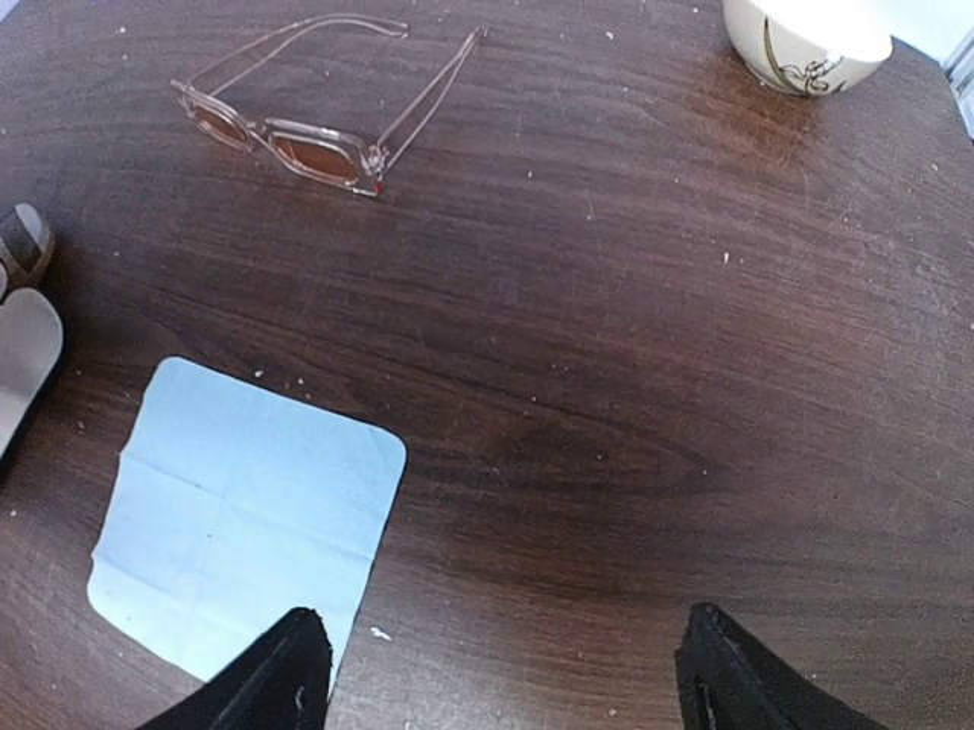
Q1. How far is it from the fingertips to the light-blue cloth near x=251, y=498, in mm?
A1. ~152 mm

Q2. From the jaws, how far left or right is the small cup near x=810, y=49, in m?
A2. right: 0.175 m

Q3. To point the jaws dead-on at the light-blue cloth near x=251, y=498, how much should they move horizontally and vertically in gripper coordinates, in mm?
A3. left: 107 mm, then down: 48 mm

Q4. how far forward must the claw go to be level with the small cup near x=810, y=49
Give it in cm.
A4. ~20.6 cm

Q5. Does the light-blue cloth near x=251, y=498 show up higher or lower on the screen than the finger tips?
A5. higher

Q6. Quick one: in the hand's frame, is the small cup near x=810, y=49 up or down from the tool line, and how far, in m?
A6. up: 0.161 m

